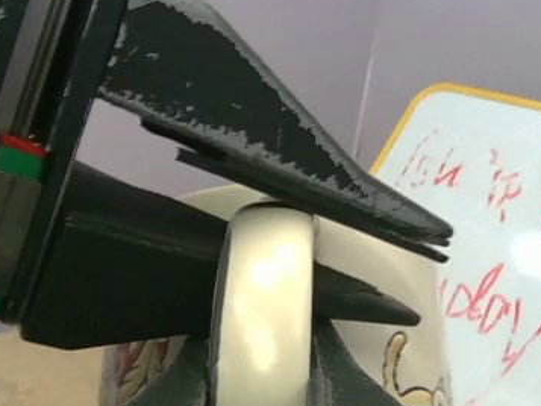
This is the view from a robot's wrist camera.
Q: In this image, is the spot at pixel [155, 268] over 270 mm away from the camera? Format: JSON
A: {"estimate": false}
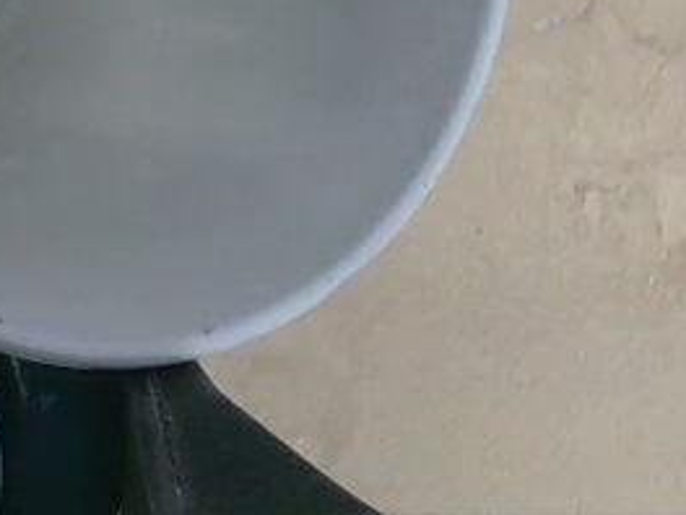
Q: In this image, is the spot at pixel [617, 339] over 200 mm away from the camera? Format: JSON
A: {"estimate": true}
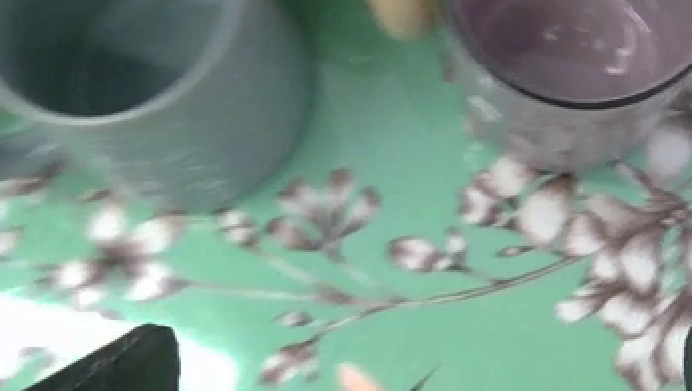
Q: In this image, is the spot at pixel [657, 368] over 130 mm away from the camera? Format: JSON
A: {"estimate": true}
